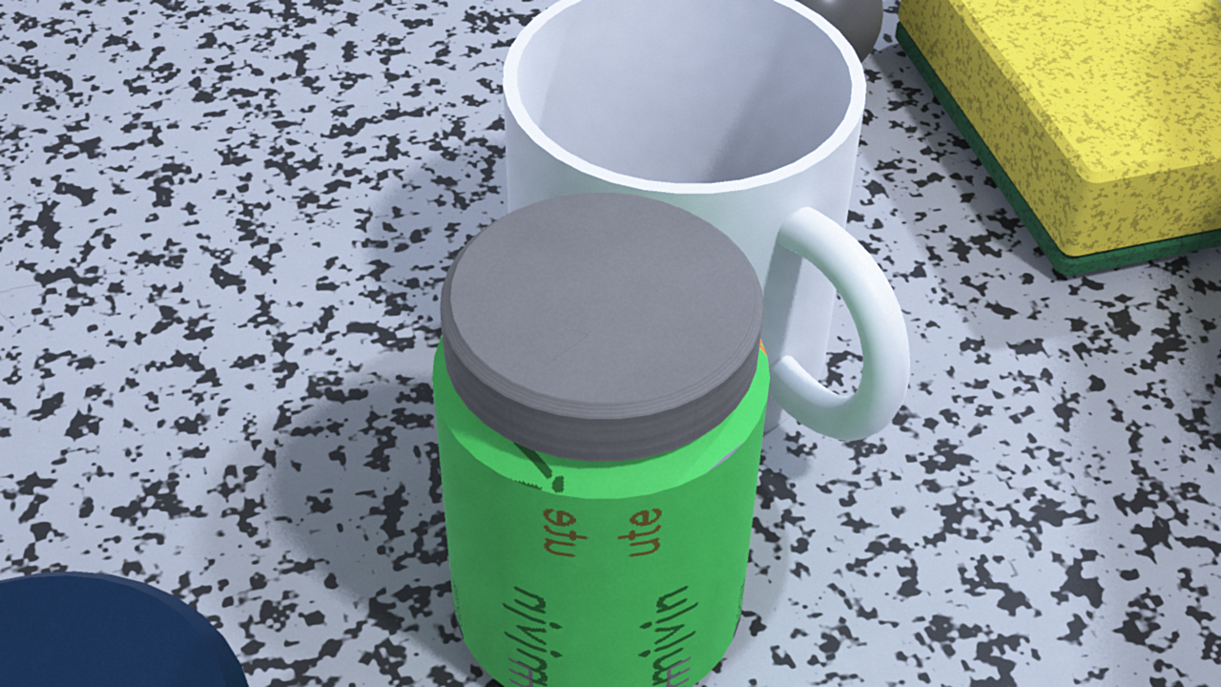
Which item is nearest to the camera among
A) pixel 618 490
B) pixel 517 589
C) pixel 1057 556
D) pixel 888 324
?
pixel 618 490

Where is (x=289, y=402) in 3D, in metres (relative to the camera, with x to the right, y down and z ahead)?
(-0.079, 0.014, 0.403)

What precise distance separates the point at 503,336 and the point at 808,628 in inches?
4.53

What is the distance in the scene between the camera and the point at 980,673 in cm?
35.1

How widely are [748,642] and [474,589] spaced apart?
0.219ft

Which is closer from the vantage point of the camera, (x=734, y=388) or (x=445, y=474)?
(x=734, y=388)

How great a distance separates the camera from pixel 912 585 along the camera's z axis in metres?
0.367

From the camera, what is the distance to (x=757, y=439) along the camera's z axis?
0.304 metres

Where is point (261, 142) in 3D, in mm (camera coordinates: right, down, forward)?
(-101, -58, 474)

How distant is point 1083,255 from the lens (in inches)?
16.98

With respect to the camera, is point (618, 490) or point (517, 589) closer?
point (618, 490)

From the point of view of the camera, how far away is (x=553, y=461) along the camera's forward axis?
28.7 cm

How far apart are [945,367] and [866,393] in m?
0.073

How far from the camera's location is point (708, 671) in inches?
13.49

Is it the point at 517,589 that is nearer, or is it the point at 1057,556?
the point at 517,589

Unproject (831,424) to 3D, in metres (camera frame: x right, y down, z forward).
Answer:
(0.049, 0.018, 0.365)

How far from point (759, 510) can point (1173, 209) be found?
14.1 cm

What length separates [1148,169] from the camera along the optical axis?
0.413 metres

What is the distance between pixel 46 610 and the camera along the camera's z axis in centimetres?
31.7

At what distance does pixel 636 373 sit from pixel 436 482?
11.9cm

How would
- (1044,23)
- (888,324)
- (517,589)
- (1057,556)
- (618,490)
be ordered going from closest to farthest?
(618,490)
(517,589)
(888,324)
(1057,556)
(1044,23)

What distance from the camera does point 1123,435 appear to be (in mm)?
399
